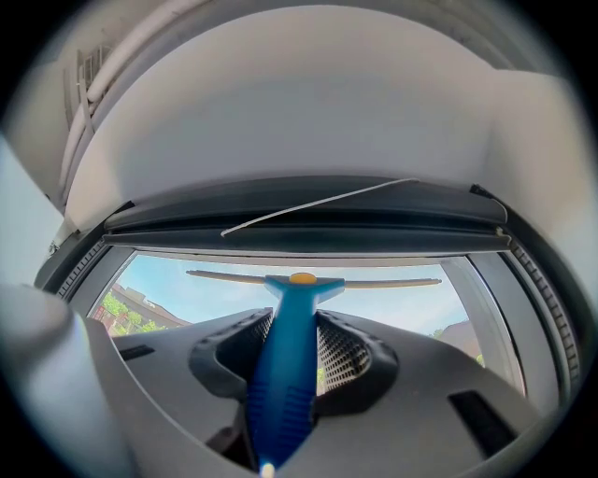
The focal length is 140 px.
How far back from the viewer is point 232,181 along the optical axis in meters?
0.218

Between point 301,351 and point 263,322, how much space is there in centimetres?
3.3

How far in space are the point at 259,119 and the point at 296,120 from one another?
0.169 ft

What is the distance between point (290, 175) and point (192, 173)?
7.17 inches

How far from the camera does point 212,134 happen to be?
16.6cm

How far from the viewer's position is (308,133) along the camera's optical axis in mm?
163

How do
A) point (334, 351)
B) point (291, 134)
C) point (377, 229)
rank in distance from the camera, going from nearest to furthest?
point (334, 351) < point (377, 229) < point (291, 134)

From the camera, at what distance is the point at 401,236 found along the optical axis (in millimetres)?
111

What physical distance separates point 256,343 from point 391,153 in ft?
0.887

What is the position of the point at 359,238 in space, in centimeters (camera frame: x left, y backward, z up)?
(-5.3, -11.4, 0.3)

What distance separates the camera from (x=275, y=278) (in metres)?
0.140

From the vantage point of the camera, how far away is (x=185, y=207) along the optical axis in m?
0.144

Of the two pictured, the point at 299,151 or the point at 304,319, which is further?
the point at 299,151

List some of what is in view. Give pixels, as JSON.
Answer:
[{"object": "squeegee", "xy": [284, 365]}]

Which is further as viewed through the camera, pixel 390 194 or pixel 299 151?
pixel 299 151

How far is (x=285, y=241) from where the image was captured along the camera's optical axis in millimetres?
120

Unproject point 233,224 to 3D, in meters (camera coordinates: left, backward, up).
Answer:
(0.064, -0.133, 0.018)

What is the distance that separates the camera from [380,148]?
163mm
